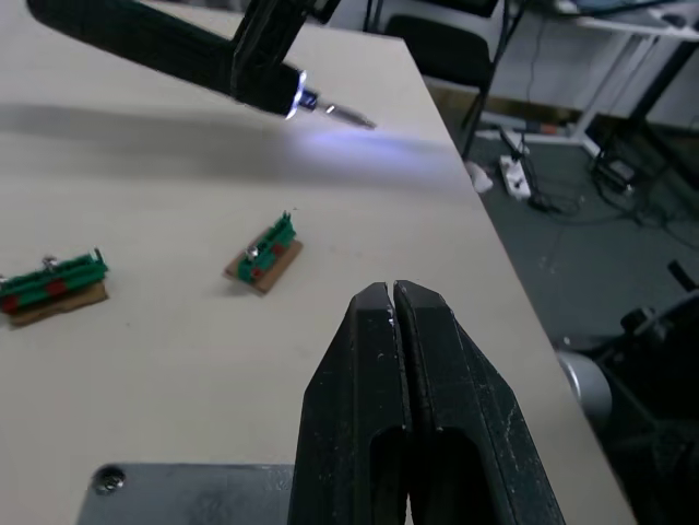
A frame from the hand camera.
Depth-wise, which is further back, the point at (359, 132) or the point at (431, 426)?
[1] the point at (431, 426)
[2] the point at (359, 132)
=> 2
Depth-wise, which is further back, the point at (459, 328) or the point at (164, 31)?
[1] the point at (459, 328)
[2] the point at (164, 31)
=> 2
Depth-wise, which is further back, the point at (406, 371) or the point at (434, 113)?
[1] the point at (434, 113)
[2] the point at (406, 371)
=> 1
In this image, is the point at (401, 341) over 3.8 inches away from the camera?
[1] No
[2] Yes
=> 1
